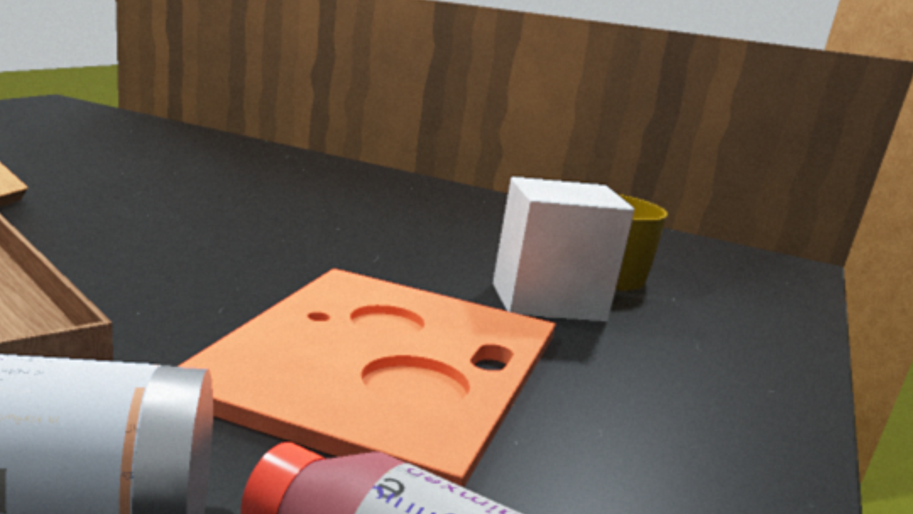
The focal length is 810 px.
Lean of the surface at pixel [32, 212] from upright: 90 degrees
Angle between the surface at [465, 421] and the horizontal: 0 degrees
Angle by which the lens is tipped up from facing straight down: 72 degrees
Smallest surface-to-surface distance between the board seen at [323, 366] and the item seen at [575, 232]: 1.7cm
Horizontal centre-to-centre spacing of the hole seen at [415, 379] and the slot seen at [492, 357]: 5.1cm
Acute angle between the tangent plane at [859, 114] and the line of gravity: 0 degrees
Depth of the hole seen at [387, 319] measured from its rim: 0.5cm
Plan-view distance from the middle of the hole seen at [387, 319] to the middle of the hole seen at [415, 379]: 6.8cm
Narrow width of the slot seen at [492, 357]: 1.8cm
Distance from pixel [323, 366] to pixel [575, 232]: 17.7cm
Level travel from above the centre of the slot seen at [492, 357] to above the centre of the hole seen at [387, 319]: 6.2cm
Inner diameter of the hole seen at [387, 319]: 4.0cm
